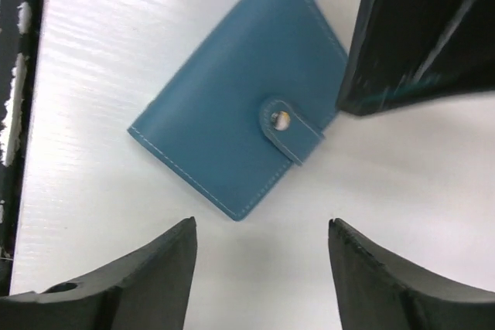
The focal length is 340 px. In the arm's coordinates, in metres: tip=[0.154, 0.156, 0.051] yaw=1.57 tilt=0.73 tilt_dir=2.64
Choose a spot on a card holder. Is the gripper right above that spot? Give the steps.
Card holder: at (233, 123)
Where the gripper would land: (241, 206)
Offset right in the image ≈ -0.004 m
Offset up in the image ≈ 0.043 m
Image right, in the arm's axes = (cos(yaw), sin(yaw)) = (cos(1.57), sin(1.57)) = (0.001, 1.000)
Image up, in the arm's axes = (-sin(yaw), cos(yaw)) = (-1.000, 0.001)
Move = offset right × image right + offset up × image up = -0.004 × (0.001, 1.000) + 0.043 × (-1.000, 0.001) = (-0.043, -0.004) m
New position = tip + move = (0.154, 0.156) + (-0.043, -0.004) = (0.111, 0.152) m
Distance to move = √((-0.043)² + (-0.004)²) = 0.043 m
Lined up (within 0.02 m)? 0.043 ≥ 0.02, so no
